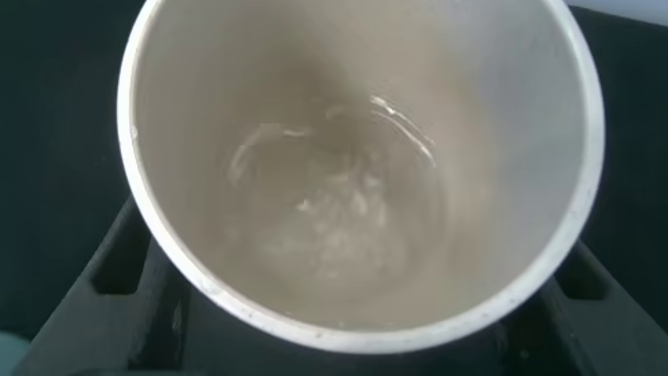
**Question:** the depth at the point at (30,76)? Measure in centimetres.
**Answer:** It's 27.1 cm away.

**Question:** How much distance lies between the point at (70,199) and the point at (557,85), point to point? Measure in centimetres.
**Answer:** Roughly 25.6 cm.

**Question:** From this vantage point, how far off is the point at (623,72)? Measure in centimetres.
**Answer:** That's 32.3 cm.

